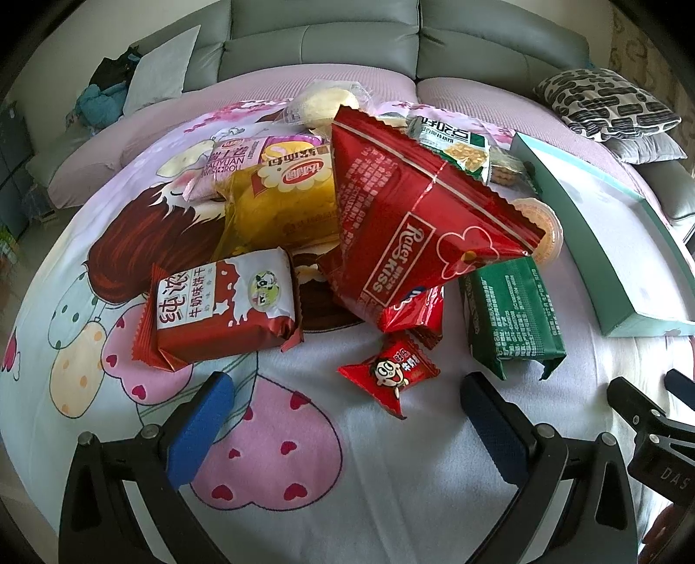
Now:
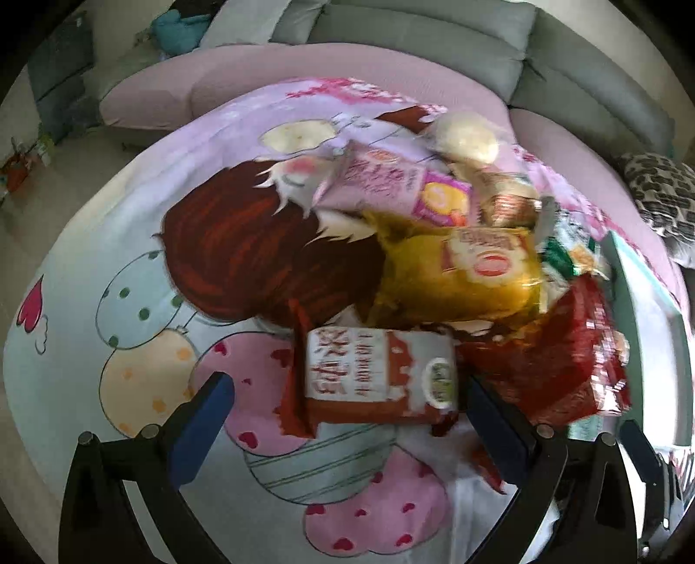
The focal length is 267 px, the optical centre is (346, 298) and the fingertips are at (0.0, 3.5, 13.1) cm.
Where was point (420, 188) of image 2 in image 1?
[261, 152]
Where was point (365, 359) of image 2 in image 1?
[198, 288]
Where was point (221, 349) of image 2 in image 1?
[121, 323]
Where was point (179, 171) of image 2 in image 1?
[101, 218]
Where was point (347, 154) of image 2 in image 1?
[210, 155]
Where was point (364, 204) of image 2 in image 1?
[216, 183]
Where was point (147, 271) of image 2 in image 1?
[78, 289]
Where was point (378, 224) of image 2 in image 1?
[227, 194]
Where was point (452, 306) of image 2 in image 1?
[283, 224]
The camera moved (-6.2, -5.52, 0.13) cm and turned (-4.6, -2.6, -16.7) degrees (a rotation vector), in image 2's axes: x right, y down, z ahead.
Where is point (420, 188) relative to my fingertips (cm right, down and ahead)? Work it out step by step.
In image 1: (261, 152)
Lens distortion: too large to triangulate
Depth by eye ≈ 14.5 cm
Right of the camera ≈ 4.4 cm
Down from the camera ≈ -6.5 cm
Offset = (right, down, depth) − fingertips = (4.4, -6.5, 14.5) − (0.0, 3.5, 13.1) = (4.4, -10.0, 1.4) cm
If I closed now, would that point be between the fingertips? no
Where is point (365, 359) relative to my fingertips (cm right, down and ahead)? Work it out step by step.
In image 1: (198, 288)
Lens distortion: too large to triangulate
Depth by eye ≈ 10.4 cm
Right of the camera = (x − centre x) × depth ÷ focal length = (365 − 346) × 10.4 ÷ 267 = 0.7 cm
Down from the camera = (y − centre y) × depth ÷ focal length = (359 − 298) × 10.4 ÷ 267 = 2.4 cm
Offset = (right, down, depth) − fingertips = (0.7, 2.4, 10.4) − (0.0, 3.5, 13.1) = (0.7, -1.1, -2.7) cm
If I closed now, would that point be between the fingertips? maybe
